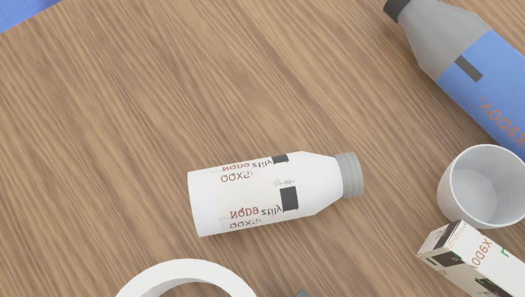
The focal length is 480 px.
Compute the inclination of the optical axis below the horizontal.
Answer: 72 degrees.
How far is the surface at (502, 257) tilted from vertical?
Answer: 90 degrees.
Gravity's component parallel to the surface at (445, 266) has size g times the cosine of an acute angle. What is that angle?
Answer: 0 degrees.
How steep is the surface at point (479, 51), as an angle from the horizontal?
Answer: 15 degrees.
